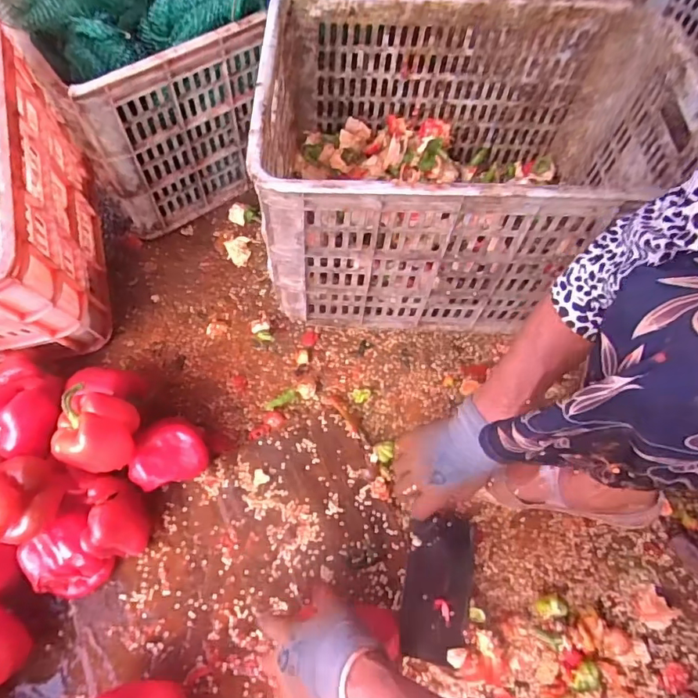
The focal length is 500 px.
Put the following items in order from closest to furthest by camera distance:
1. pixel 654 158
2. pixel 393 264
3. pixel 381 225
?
pixel 381 225 < pixel 393 264 < pixel 654 158

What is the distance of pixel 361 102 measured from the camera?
2.632 ft

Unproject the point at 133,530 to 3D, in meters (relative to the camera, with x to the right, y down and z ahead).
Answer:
(-0.249, 0.209, 0.572)

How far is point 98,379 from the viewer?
0.63 meters

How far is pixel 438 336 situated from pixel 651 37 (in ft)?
1.62

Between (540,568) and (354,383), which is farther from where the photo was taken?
(354,383)

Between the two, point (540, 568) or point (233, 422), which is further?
point (233, 422)

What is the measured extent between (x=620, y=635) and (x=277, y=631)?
390mm

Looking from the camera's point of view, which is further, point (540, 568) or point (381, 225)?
point (540, 568)

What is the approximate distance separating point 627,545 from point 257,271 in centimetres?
64.3

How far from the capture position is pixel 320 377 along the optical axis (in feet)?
2.42

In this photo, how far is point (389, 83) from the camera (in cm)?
77.2

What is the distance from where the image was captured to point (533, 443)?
1.227 feet

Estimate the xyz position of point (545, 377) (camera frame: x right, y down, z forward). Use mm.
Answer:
(193, 28, 511)

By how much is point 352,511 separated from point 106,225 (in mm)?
654

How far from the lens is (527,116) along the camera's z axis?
829 millimetres

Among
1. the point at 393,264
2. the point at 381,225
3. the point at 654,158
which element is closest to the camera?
the point at 381,225

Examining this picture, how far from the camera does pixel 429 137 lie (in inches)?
32.32

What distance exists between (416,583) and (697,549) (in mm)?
346

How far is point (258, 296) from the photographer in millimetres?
805

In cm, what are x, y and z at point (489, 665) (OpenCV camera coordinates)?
(14.9, 33.9, 55.6)

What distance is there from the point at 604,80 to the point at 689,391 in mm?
704

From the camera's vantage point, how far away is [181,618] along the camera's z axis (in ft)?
1.89
